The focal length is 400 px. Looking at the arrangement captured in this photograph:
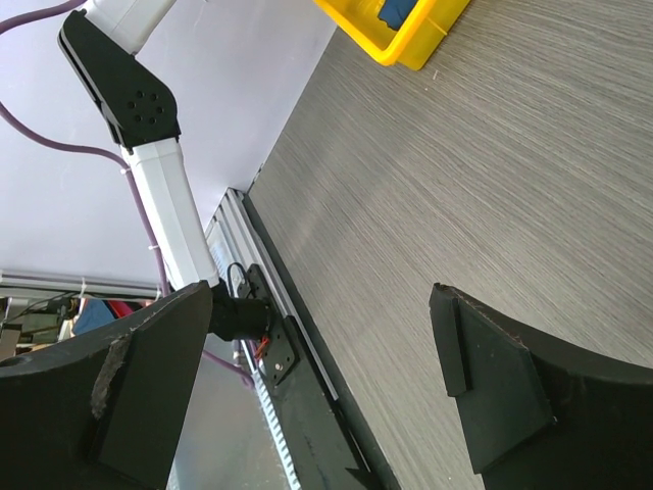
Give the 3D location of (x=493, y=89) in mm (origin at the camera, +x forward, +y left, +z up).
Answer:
(390, -162, 152)

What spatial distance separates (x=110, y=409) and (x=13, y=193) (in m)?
0.722

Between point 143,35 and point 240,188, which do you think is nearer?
point 143,35

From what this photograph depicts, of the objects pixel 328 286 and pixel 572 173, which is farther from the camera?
pixel 328 286

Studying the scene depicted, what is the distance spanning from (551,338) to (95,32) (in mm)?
433

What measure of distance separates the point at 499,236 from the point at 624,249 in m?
0.096

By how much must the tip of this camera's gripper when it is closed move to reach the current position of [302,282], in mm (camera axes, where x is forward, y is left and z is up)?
(427, 34, -36)

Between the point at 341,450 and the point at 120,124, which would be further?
the point at 341,450

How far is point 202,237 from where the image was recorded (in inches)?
19.49

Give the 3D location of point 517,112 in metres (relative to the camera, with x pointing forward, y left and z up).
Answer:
(0.367, -0.175, 0.122)

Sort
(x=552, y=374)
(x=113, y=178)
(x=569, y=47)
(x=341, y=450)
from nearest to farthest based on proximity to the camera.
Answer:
(x=552, y=374), (x=569, y=47), (x=341, y=450), (x=113, y=178)

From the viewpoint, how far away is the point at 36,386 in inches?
2.41

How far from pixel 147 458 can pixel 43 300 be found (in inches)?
32.36

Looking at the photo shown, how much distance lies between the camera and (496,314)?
4.33 inches

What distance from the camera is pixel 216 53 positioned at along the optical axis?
2.017 feet

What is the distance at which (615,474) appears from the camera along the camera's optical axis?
6.0 centimetres

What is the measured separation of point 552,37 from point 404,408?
379mm

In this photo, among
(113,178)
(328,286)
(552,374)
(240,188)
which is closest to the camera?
(552,374)

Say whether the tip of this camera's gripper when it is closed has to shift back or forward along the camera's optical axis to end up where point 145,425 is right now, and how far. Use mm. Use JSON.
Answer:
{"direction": "back", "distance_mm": 51}

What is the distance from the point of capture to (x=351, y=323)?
19.22 inches

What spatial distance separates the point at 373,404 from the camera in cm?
44.1

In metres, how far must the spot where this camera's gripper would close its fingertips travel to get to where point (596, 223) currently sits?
0.261

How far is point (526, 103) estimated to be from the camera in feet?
1.185

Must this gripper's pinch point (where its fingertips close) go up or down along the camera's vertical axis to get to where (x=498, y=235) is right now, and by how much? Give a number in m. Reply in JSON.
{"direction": "up", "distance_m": 0.026}

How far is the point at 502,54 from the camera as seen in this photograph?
0.388 meters

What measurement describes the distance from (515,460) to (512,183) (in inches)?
12.57

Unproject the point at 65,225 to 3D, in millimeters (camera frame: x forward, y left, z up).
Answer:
(702, 465, 34)
